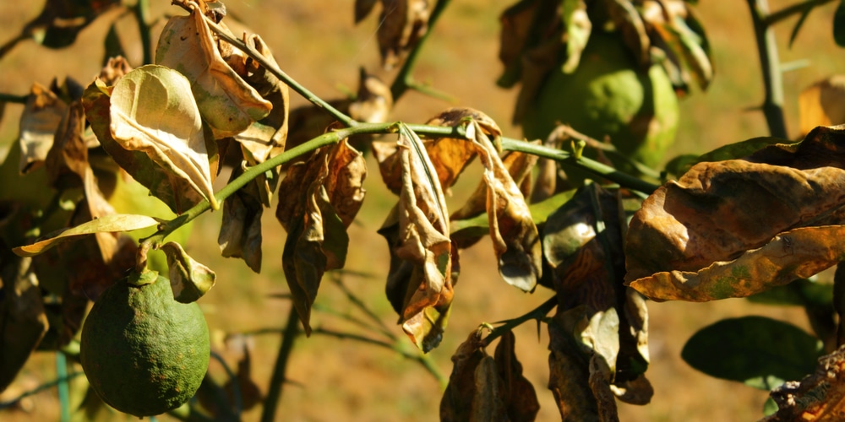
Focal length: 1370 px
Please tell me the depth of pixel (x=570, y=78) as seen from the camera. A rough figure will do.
approximately 27 inches
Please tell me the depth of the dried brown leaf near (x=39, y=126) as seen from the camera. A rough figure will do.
approximately 23 inches
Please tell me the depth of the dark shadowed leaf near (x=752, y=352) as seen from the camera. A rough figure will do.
approximately 23 inches
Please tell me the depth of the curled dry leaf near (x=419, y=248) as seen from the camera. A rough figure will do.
approximately 19 inches
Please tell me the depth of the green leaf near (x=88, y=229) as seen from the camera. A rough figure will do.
approximately 18 inches
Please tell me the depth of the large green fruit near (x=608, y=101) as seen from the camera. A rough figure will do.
approximately 27 inches
